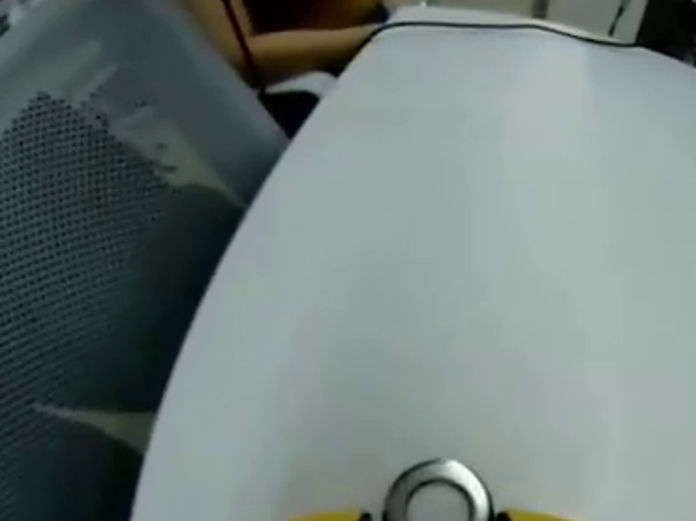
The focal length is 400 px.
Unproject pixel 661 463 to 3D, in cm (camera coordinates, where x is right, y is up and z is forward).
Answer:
(10.9, -6.8, 9.4)

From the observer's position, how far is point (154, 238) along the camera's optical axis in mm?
194

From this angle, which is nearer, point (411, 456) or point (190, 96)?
point (411, 456)

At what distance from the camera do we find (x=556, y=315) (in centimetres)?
13.6

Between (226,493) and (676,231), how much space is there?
232 millimetres

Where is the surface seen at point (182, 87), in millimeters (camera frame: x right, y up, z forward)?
(-88, 93, 183)

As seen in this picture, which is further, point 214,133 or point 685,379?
point 214,133

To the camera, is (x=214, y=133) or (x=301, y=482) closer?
(x=301, y=482)

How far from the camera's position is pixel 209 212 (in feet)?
0.69

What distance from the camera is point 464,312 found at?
0.14 metres

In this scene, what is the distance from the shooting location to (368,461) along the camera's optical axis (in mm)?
119

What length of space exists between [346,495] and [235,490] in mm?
41

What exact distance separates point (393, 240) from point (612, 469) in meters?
0.12

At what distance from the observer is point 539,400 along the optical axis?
11.9cm

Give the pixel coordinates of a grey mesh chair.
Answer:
[12, 297]

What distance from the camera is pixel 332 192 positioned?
0.633 ft

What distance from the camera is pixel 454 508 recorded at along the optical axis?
0.10 meters

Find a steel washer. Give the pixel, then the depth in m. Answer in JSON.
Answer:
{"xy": [436, 510], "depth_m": 0.105}

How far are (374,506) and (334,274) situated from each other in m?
0.09
